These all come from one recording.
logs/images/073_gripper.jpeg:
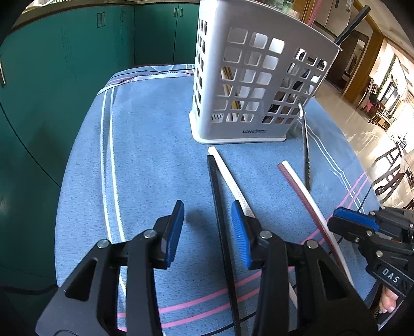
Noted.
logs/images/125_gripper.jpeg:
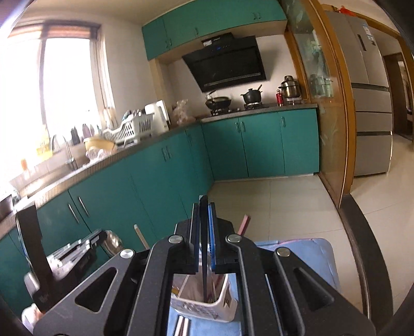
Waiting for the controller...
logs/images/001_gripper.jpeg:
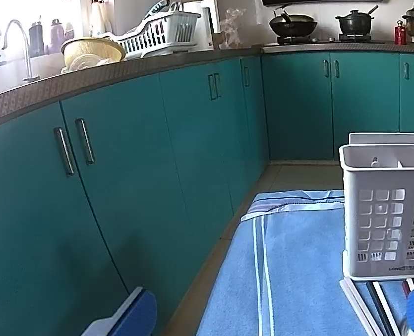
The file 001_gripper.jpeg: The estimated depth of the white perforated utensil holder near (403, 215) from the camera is 26.5cm.
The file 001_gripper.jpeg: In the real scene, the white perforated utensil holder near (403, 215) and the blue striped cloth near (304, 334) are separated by 16.4cm, point to point.
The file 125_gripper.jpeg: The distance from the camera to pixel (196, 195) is 149.5cm.
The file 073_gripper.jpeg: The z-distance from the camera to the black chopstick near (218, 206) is 13.8cm.
